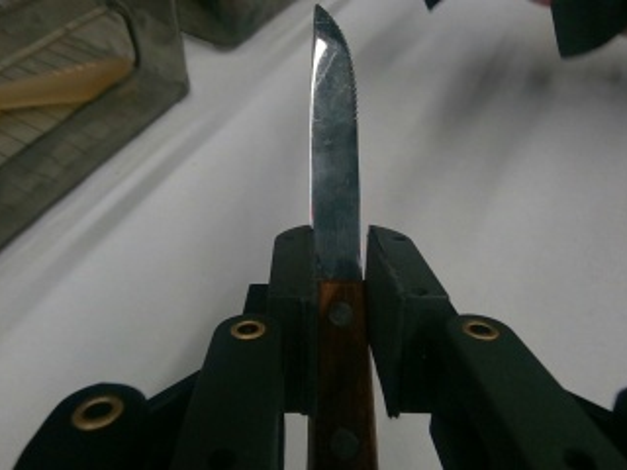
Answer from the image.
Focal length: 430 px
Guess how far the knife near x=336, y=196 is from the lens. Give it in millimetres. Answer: 101 mm.
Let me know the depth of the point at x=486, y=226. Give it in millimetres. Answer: 194 mm.
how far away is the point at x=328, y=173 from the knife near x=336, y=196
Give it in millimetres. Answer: 7 mm.
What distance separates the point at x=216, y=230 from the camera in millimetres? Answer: 179 mm.
